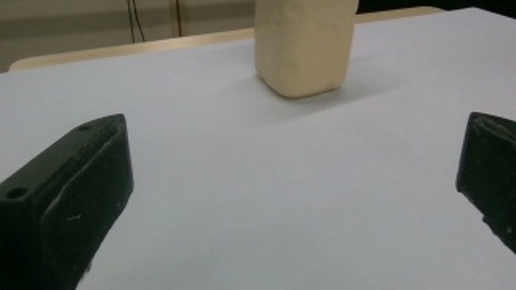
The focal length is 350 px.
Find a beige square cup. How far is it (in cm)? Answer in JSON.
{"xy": [303, 15], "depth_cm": 30.2}
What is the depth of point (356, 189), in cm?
24.7
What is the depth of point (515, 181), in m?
0.074
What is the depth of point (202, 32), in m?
1.653
